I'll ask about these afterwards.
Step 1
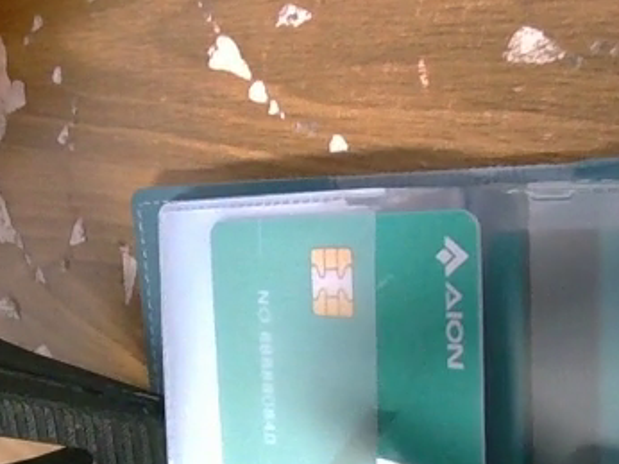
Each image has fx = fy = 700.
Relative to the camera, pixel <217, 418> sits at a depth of 13.0cm.
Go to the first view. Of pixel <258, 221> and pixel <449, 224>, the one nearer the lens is pixel <449, 224>.
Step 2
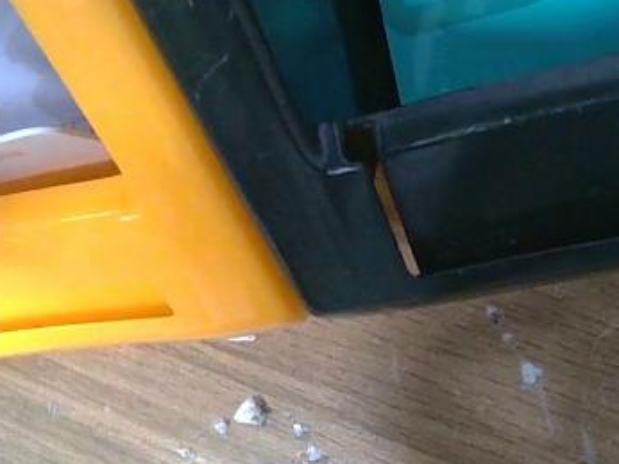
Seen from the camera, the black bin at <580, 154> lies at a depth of 7.1cm.
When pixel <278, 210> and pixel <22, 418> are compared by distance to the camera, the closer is pixel <278, 210>.
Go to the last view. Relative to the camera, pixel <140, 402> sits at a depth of 13.5cm.
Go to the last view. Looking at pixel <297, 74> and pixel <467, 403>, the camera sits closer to pixel <297, 74>.
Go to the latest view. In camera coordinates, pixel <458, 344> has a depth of 11.5cm.
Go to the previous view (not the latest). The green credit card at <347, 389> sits 10.9cm from the camera.
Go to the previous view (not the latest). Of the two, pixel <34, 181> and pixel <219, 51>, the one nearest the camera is pixel <219, 51>.
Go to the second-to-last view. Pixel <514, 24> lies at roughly 10.4cm from the camera.
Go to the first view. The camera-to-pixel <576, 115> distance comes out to 9.8cm.
